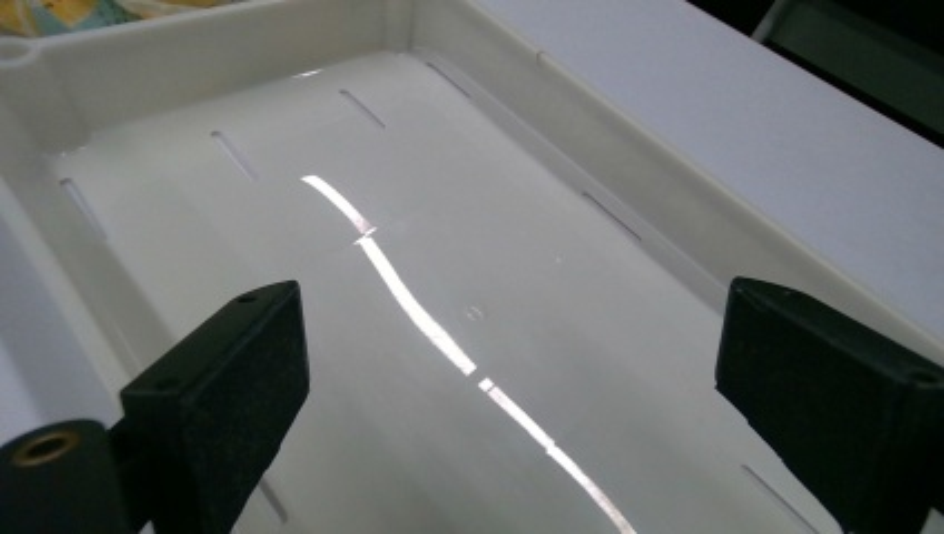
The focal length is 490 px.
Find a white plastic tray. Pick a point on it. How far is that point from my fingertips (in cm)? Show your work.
Where the fingertips would meet: pixel (509, 294), depth ≈ 11.2 cm
White plastic tray: pixel (346, 145), depth ≈ 21.9 cm
Ahead = object depth − fingertip depth = 21.9 − 11.2 = 10.7 cm
Right of the fingertips ≈ -6.5 cm
Down from the fingertips ≈ -6.1 cm
Total distance = √(ahead² + right² + down²) = √(10.7² + (-6.5)² + (-6.1)²) = 13.9 cm
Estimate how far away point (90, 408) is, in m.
0.136
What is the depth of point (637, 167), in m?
0.221
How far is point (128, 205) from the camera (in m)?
0.177
